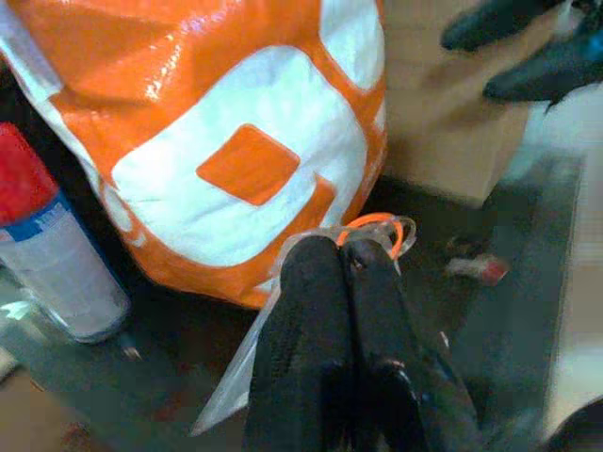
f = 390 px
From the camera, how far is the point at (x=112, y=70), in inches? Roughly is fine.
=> The depth of the point at (x=112, y=70) is 8 in.
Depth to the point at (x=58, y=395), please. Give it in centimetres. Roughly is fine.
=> The depth of the point at (x=58, y=395) is 34 cm.
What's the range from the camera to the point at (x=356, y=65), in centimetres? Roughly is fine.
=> Looking through the camera, the point at (x=356, y=65) is about 33 cm away.
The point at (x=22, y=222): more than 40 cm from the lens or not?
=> no
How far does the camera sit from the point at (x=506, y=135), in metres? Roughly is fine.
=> The point at (x=506, y=135) lies at roughly 0.41 m from the camera.
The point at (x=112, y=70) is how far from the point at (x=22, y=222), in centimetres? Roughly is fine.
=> The 3D distance between the point at (x=22, y=222) and the point at (x=112, y=70) comes to 14 cm.
